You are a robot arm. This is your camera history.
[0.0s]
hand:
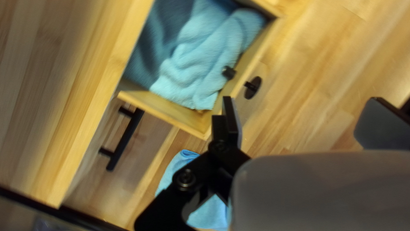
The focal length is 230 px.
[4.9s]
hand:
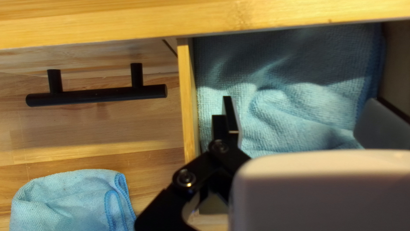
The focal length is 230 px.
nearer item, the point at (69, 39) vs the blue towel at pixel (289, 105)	the point at (69, 39)
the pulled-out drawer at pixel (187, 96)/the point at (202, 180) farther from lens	the pulled-out drawer at pixel (187, 96)
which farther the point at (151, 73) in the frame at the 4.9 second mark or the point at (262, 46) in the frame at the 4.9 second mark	the point at (151, 73) in the frame at the 4.9 second mark
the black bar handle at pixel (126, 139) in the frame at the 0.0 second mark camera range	12.9 in
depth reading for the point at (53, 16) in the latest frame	4.8 in
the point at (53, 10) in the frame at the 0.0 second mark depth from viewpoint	7.8 in
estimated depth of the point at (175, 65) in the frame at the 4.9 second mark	8.8 in
